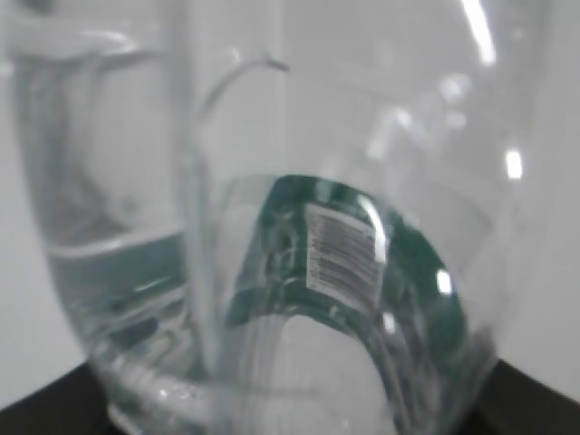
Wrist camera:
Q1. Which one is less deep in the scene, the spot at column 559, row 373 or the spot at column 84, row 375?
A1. the spot at column 84, row 375

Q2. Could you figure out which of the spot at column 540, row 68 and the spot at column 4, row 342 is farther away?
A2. the spot at column 540, row 68

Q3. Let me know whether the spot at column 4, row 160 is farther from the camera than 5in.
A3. yes

